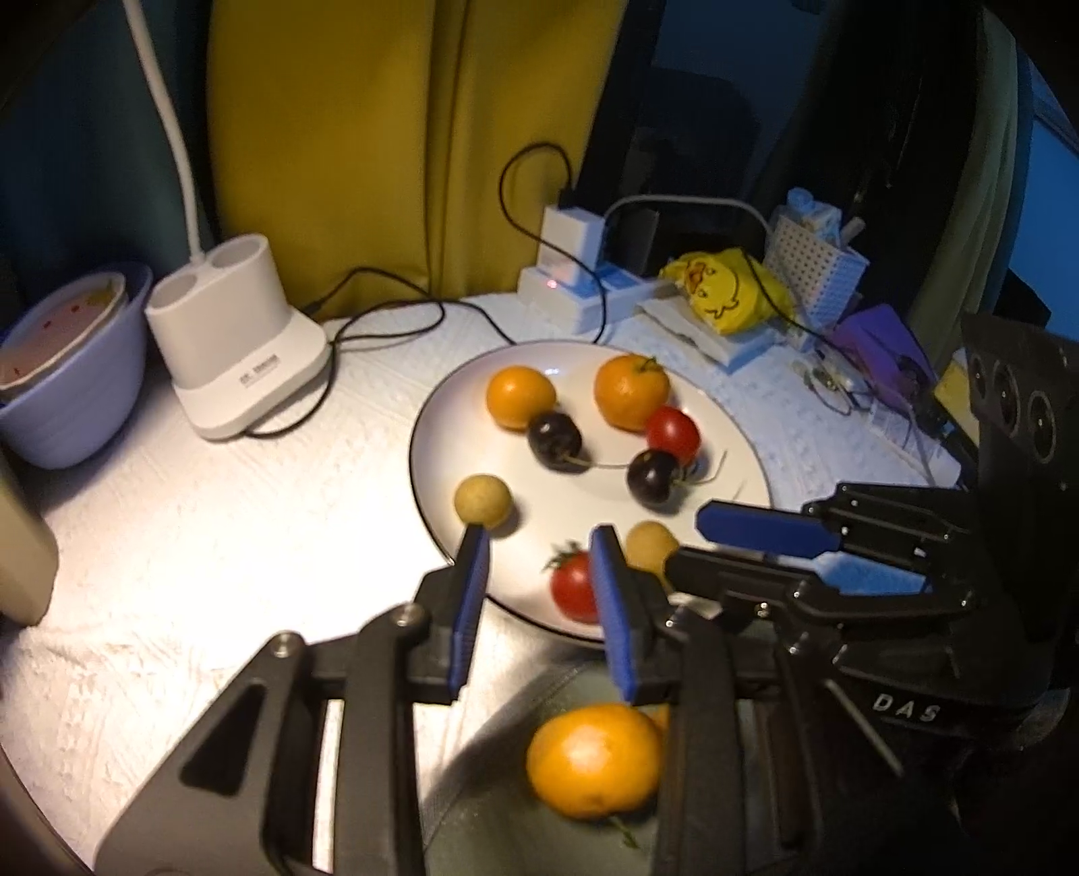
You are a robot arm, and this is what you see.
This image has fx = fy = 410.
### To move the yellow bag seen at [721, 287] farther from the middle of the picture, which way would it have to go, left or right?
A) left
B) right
B

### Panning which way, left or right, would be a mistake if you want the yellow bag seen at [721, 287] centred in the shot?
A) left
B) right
A

